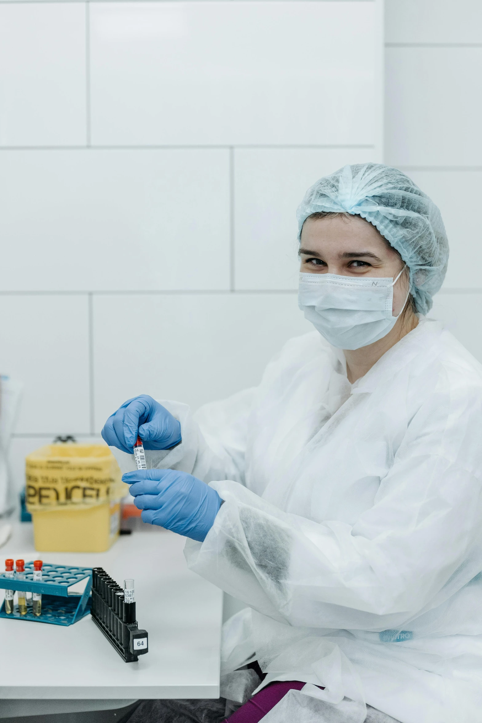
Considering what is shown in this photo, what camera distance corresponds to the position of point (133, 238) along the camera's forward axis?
1.63m

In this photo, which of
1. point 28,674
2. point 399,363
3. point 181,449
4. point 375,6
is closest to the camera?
point 28,674

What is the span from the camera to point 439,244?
109 cm

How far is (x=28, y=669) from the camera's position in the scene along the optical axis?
35.2 inches

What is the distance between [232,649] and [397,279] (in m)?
0.72

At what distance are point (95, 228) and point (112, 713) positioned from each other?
43.9 inches

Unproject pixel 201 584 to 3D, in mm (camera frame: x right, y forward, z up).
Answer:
(-76, 1211, -432)

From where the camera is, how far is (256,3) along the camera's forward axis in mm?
1562

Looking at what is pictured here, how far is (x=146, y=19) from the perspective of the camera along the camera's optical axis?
1.58 meters

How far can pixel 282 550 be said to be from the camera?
0.90 meters

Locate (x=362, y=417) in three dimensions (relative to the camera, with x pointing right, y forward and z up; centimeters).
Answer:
(20, 105, -9)

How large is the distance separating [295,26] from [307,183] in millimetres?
388

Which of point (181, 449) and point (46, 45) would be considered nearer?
point (181, 449)

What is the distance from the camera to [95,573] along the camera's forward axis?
1.06m

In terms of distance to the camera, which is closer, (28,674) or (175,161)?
(28,674)

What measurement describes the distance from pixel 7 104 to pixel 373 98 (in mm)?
939

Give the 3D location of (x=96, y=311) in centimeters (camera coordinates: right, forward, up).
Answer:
(-38, 165, 13)

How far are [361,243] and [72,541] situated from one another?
0.89 metres

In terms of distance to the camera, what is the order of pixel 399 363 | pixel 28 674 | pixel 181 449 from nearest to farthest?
pixel 28 674, pixel 399 363, pixel 181 449

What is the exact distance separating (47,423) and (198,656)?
3.01ft

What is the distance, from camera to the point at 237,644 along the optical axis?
1143 mm

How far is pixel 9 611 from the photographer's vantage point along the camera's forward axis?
105 centimetres
